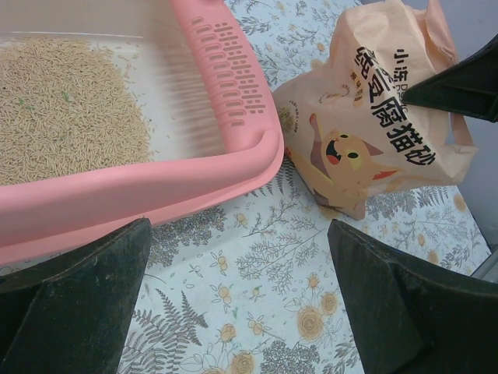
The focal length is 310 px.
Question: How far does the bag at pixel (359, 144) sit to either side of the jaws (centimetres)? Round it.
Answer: Right by 13 cm.

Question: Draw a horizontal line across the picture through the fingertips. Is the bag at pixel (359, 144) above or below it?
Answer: Above.

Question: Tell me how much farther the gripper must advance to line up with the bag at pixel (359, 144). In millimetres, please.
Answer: Roughly 175 mm.

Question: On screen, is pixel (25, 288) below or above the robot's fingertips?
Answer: Below.

